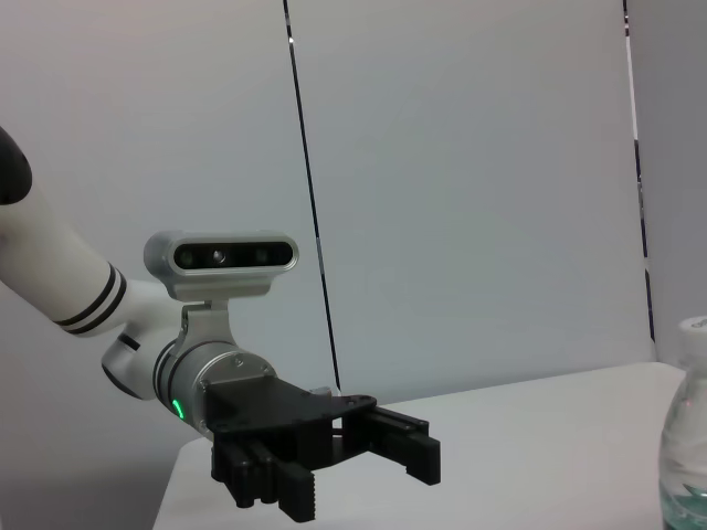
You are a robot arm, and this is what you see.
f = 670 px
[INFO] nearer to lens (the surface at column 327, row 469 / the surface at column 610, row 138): the surface at column 327, row 469
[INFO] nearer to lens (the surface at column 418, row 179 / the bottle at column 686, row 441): the bottle at column 686, row 441
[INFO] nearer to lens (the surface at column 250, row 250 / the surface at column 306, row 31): the surface at column 250, row 250
